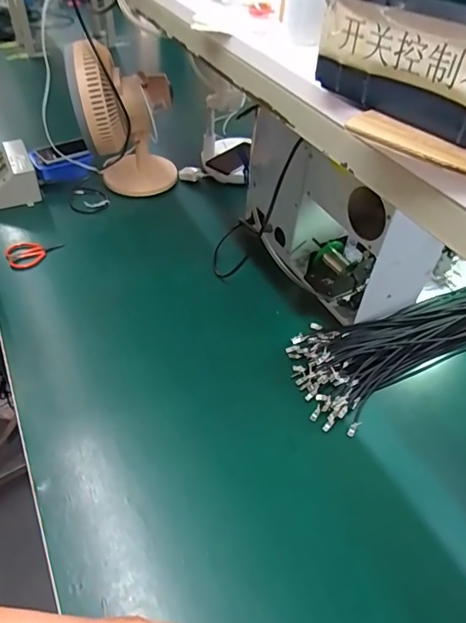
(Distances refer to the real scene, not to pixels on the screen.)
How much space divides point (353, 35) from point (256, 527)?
1.912 feet

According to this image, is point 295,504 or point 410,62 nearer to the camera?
point 410,62

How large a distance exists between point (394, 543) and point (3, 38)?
2235mm

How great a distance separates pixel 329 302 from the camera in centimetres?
88.8

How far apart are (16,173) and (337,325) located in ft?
2.570

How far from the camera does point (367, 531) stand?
63.6cm

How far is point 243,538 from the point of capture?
24.39 inches

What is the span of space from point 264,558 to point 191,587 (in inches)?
4.17

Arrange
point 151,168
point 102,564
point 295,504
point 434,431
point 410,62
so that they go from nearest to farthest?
point 410,62
point 102,564
point 295,504
point 434,431
point 151,168

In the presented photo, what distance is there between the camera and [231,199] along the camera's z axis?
1135 millimetres

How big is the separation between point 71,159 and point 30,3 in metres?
1.542

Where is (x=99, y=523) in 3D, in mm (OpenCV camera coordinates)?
(-177, 280, 582)

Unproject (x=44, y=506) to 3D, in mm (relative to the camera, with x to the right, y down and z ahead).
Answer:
(-254, 262, 586)

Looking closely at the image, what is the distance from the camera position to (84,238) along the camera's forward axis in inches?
39.97

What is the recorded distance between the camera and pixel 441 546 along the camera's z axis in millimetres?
621

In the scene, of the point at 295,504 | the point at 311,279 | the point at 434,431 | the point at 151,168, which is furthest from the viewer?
the point at 151,168

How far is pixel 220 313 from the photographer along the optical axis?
0.881m

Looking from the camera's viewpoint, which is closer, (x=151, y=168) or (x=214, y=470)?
(x=214, y=470)

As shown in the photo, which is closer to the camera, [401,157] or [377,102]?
[401,157]

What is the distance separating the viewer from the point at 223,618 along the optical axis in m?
0.547

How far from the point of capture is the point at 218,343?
840 mm

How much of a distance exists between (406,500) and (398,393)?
0.169m

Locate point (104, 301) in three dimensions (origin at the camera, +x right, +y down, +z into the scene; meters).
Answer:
(-0.259, -0.019, 0.897)
